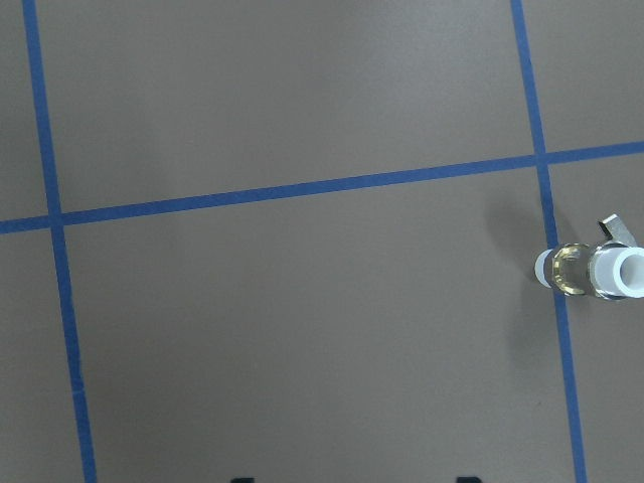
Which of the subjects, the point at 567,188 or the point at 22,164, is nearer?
the point at 22,164

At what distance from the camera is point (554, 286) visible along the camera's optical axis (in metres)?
0.368

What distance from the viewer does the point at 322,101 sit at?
1.262 feet

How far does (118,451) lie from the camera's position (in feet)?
1.224

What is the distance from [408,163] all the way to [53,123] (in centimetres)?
28.7

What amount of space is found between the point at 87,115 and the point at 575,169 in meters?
0.406

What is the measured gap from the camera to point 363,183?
1.268 feet

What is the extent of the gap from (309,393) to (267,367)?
4.1 centimetres

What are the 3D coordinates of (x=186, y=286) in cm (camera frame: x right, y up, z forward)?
(-10.9, -3.4, 37.7)

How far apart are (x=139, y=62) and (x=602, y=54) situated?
38.9 cm

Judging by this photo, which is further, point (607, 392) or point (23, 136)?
point (607, 392)

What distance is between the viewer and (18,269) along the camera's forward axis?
36.9cm

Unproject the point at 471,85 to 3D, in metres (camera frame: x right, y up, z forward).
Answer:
(0.126, 0.133, 0.392)

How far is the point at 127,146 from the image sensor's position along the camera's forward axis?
1.229ft

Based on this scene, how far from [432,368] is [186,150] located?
0.885ft

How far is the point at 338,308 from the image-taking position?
1.262ft

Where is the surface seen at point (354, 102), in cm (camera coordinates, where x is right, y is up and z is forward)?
(2.7, 11.7, 38.6)

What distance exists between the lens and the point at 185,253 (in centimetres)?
37.7

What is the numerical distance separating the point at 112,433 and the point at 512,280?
351 millimetres

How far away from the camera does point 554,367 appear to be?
0.396 metres
